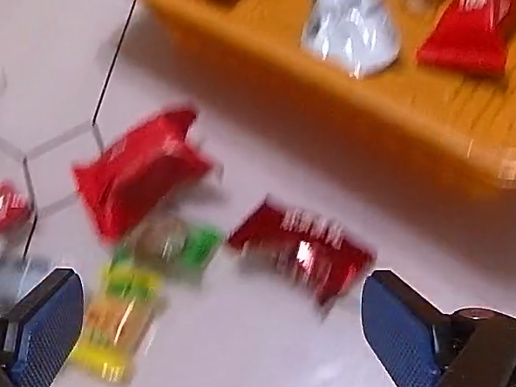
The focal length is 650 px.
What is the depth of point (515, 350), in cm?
8.0
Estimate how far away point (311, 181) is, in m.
0.293
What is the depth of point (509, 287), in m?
0.233
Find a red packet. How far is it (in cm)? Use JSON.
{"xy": [148, 162], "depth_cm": 28.4}
